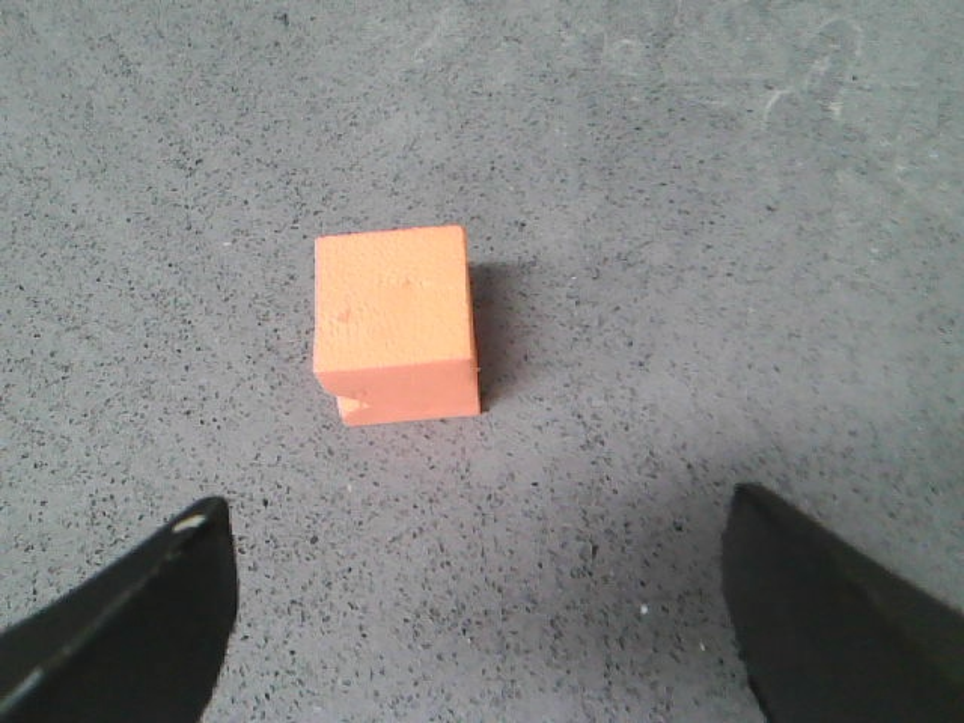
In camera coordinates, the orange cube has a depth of 27.7 centimetres.
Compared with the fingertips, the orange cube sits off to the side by 3.5 centimetres left.
